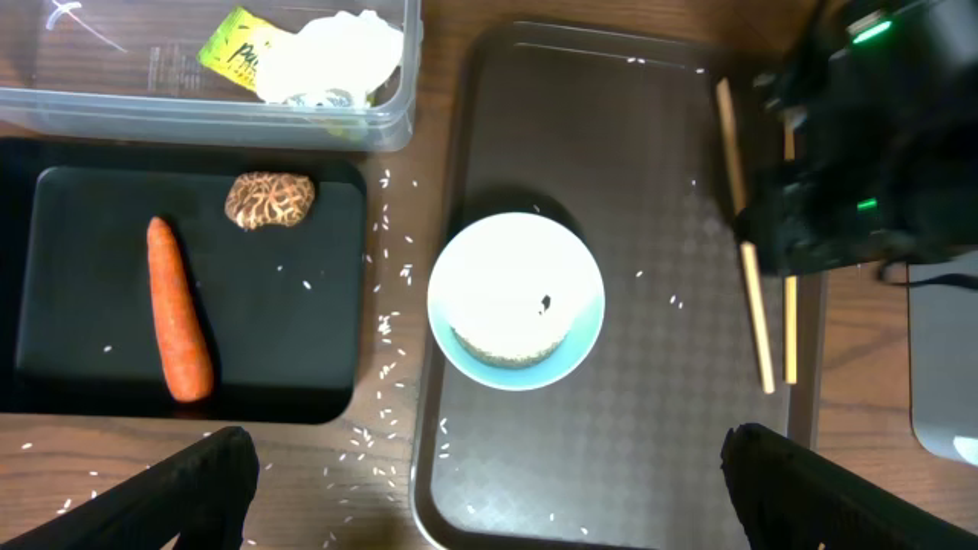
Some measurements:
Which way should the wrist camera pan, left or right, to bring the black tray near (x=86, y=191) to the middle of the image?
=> Left
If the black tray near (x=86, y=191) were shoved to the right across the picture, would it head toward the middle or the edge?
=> The middle
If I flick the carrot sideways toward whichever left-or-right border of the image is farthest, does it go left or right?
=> Right
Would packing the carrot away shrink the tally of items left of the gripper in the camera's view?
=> Yes
